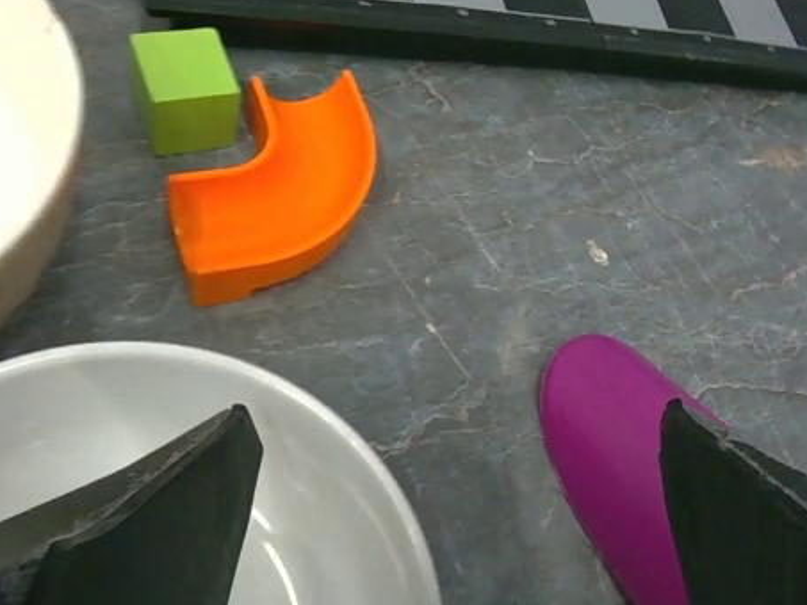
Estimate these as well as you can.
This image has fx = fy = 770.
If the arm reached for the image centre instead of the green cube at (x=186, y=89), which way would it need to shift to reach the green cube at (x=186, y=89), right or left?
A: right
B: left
B
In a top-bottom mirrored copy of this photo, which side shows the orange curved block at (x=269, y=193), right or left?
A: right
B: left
B
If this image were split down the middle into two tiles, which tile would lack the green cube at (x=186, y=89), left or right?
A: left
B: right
B
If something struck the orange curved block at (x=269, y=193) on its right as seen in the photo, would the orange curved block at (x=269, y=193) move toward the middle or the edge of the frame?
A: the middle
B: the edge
B
